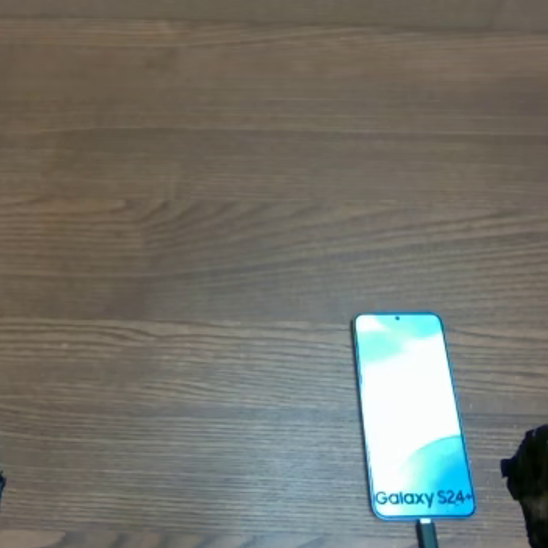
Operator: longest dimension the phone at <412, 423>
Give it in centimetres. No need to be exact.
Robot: Around 16 centimetres long.
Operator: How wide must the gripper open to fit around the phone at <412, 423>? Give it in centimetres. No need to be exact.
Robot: About 7 centimetres across.
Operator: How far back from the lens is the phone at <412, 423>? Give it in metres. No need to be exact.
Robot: It's about 0.39 metres away.
